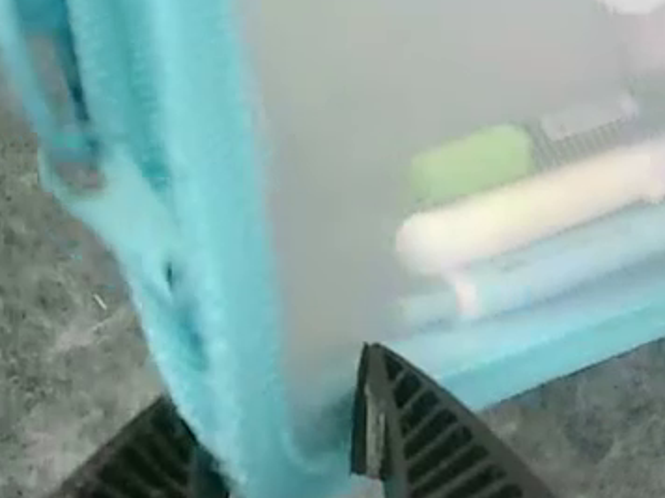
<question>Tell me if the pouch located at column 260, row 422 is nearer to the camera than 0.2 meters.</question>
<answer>Yes.</answer>
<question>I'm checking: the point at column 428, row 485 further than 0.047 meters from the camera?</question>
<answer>Yes.</answer>
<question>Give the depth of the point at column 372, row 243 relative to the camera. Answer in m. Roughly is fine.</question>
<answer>0.17 meters.</answer>
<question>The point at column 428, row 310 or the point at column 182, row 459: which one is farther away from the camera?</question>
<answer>The point at column 428, row 310.</answer>
